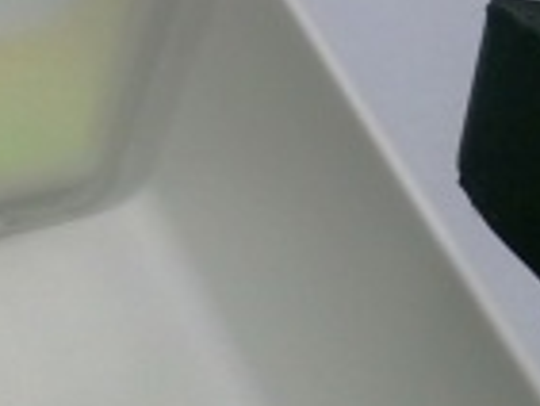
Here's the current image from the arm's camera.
From the viewpoint of this photo, the point at (x=415, y=285) is 17.1 centimeters away.
Between the point at (x=407, y=78) and the point at (x=112, y=109), the one that comes first in depth is the point at (x=112, y=109).
The point at (x=331, y=124) is at a depth of 17.5 centimeters.
The point at (x=438, y=193) sits 29.5 centimeters from the camera.
Judging by eye, the point at (x=476, y=338) is 16.2 centimeters from the camera.
From the lens, the point at (x=315, y=178) is about 18.5 centimeters away.
Between the point at (x=112, y=109) and the point at (x=407, y=78), the distance is 12.6 centimeters.
